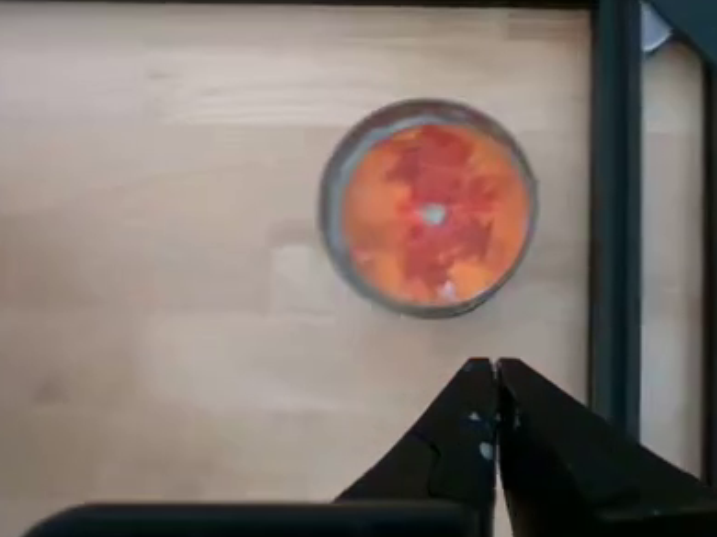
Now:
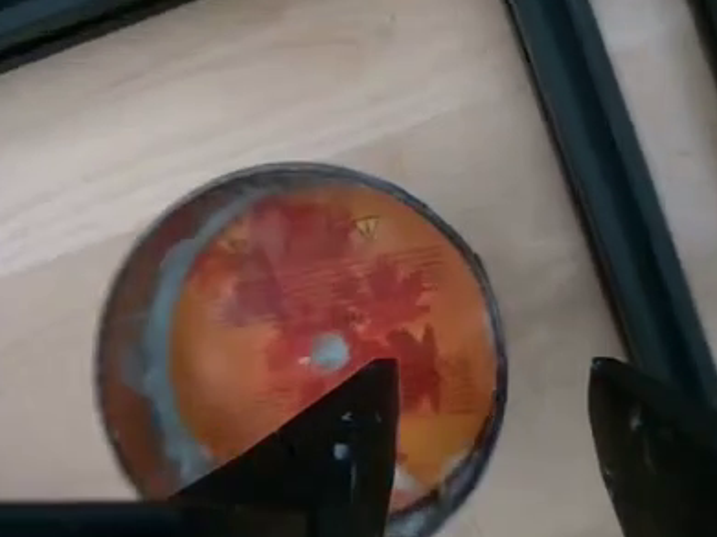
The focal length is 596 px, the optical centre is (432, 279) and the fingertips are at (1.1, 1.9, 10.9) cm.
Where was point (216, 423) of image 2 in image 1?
[359, 228]
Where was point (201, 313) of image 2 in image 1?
[371, 170]
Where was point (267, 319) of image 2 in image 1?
[406, 185]
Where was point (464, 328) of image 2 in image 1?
[510, 227]
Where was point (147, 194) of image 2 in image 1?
[324, 108]
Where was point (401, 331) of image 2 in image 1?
[476, 217]
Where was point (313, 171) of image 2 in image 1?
[474, 114]
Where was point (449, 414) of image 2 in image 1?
[485, 268]
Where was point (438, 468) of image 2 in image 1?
[469, 293]
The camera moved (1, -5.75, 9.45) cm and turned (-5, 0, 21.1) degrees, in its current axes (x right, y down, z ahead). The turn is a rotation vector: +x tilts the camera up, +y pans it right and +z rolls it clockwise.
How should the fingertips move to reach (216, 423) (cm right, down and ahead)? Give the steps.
Match in image 1: (359, 228)
Lens distortion: small
Without the rotation = (359, 228) rotated by (5, 0, -21.1) degrees = (335, 206)
Parallax in y = 206 - 423 = -217 px
Pixels from centre = 206 - 279 = -73 px
Depth = (focal length × move down - pixels from centre × move ahead) / parallax = (596 × (-5.75) - (-73) × 9.45) / (-217) = (-3427 - (-689.85)) / (-217) = -2737.15 / (-217) = 12.6 cm
Right of the camera = (x - centre x) × depth / focal length = (216 - 432) × 12.6 / 596 = -4.6 cm
Down from the camera = (y - centre y) × depth / focal length = (423 - 279) × 12.6 / 596 = 3.0 cm
From the fingertips = (right, down, depth) - fingertips = (-4.6, 3.0, 12.6) - (1.1, 1.9, 10.9) = (-5.7, 1.1, 1.7) cm
Would the fingertips close on that exact spot? no
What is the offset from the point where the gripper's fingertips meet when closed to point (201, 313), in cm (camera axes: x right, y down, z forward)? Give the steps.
Match in image 1: (371, 170)
Lens distortion: small
Without the rotation = (371, 170) rotated by (5, 0, -21.1) degrees = (325, 147)
Parallax in y = 147 - 313 = -166 px
Pixels from centre = 147 - 279 = -132 px
Depth = (focal length × move down - pixels from centre × move ahead) / parallax = (596 × (-5.75) - (-132) × 9.45) / (-166) = (-3427 - (-1247.4)) / (-166) = -2179.6 / (-166) = 13.1 cm
Right of the camera = (x - centre x) × depth / focal length = (201 - 432) × 13.1 / 596 = -5.1 cm
Down from the camera = (y - centre y) × depth / focal length = (313 - 279) × 13.1 / 596 = 0.7 cm
From the fingertips = (right, down, depth) - fingertips = (-5.1, 0.7, 13.1) - (1.1, 1.9, 10.9) = (-6.2, -1.2, 2.2) cm
Would the fingertips close on that exact spot? no
